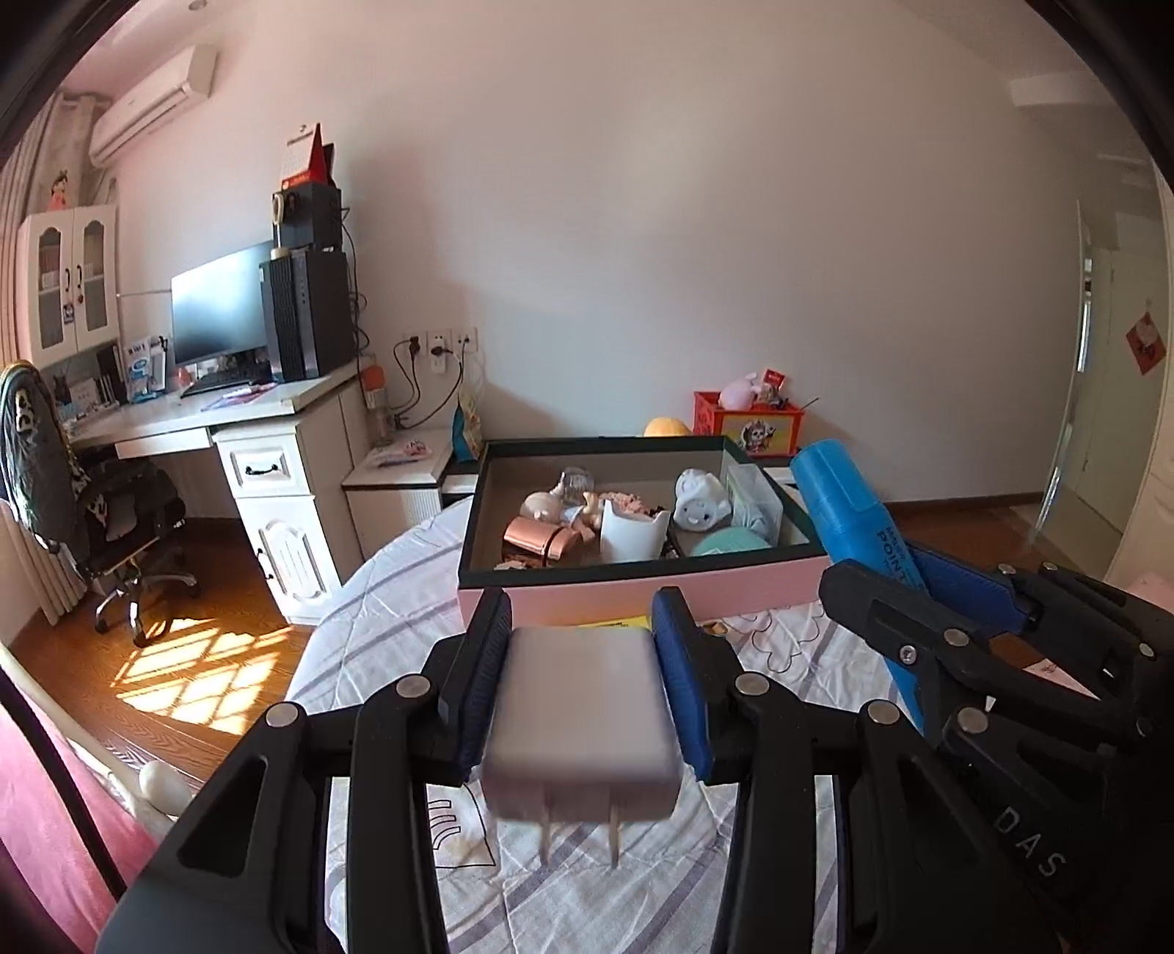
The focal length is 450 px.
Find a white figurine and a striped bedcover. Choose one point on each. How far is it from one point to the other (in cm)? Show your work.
White figurine: at (703, 501), depth ≈ 40.9 cm
Striped bedcover: at (385, 627), depth ≈ 30.8 cm
Gap across the image ≈ 27.7 cm
Depth gap = 40.9 - 30.8 = 10.1 cm
Total distance = sqrt(gap across the image^2 + depth gap^2) = sqrt(27.7^2 + 10.1^2) = 29.5 cm
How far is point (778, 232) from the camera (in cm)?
128.8
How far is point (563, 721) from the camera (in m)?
0.082
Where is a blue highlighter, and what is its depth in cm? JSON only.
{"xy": [853, 525], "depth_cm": 11.5}
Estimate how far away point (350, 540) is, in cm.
121.8
